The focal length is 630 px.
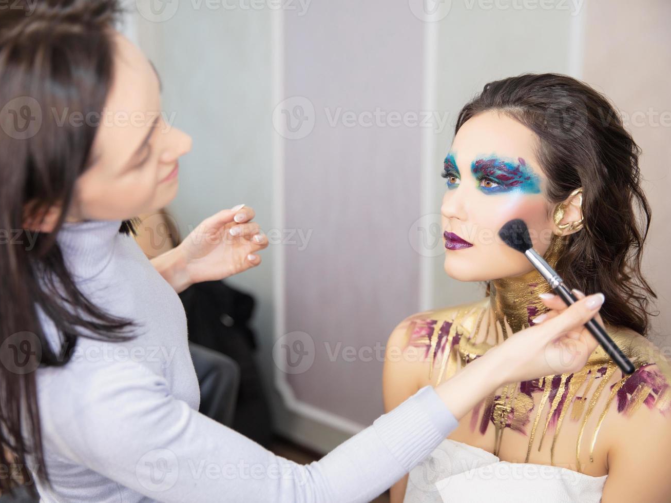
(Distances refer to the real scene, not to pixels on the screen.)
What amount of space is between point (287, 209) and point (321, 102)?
432 mm

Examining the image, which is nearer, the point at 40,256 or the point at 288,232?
the point at 40,256

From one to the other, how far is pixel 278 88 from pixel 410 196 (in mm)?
667

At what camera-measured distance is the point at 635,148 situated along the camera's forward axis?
1202mm

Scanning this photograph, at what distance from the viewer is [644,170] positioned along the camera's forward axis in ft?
4.71

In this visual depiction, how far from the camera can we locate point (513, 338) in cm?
75

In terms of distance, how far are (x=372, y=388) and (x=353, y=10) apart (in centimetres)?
126

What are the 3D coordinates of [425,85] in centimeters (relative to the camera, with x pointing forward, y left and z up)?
(180, -26, 47)

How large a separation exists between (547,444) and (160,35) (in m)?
2.30

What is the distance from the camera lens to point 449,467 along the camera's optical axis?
3.57ft

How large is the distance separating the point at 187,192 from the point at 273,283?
64cm

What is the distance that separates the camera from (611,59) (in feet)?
4.59

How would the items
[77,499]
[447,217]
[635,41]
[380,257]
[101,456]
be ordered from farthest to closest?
[380,257] → [635,41] → [447,217] → [77,499] → [101,456]

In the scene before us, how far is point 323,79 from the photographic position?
208 centimetres

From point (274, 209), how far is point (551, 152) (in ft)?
4.90

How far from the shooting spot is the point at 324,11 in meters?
2.02

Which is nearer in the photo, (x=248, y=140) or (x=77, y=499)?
(x=77, y=499)

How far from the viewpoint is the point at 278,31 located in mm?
2172

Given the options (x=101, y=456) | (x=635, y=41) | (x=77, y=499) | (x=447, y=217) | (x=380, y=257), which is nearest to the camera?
(x=101, y=456)

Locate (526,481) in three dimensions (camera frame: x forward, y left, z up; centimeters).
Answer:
(99, -30, -36)

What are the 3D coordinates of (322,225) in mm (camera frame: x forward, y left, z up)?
(2220, 45, 91)

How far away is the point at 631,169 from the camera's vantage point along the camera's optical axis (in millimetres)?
1091

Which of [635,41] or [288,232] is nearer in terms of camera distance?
[635,41]
